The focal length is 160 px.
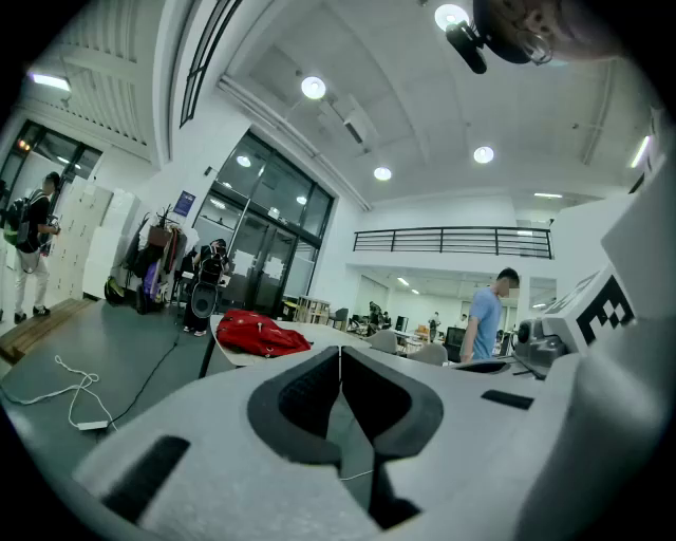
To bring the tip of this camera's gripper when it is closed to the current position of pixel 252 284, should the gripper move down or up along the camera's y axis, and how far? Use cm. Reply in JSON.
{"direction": "down", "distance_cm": 30.4}

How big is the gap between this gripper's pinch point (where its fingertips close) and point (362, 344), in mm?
1263

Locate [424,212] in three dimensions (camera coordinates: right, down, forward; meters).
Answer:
(2.838, -1.895, 4.731)

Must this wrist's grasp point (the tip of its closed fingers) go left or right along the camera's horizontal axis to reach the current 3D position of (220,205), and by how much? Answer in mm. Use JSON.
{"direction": "left", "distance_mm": 2609}

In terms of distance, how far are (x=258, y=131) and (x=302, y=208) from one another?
250.9 cm

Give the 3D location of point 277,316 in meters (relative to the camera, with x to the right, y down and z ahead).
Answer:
(-1.680, 1.283, 4.188)

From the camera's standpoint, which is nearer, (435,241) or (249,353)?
(249,353)

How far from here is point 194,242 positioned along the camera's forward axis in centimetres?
229.9

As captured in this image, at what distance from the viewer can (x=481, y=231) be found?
3.414 m

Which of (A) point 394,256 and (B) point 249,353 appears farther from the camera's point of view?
(A) point 394,256

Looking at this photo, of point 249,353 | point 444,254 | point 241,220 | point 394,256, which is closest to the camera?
point 249,353

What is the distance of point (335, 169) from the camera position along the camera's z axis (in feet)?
14.652

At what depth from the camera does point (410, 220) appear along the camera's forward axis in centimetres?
494.6

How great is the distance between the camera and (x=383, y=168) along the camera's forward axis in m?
4.126

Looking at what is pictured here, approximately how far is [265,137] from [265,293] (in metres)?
4.132

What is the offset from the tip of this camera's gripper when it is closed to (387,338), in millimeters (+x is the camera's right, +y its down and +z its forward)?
(591, 780, 1703)

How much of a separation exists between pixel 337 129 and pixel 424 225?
3.767m

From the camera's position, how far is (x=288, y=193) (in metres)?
4.289

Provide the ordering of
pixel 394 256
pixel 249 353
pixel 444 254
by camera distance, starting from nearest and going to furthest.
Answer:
pixel 249 353 → pixel 444 254 → pixel 394 256

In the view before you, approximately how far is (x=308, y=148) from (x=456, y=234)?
4767 mm

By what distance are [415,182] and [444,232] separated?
201.5cm

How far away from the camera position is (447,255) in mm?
3883

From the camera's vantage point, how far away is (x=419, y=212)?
481.1cm

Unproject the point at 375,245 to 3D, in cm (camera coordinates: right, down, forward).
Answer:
(131.6, -86.5, 546.9)

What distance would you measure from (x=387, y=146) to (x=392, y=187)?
1.626m

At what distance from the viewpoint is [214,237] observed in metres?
2.926

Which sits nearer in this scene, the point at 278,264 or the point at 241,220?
the point at 241,220
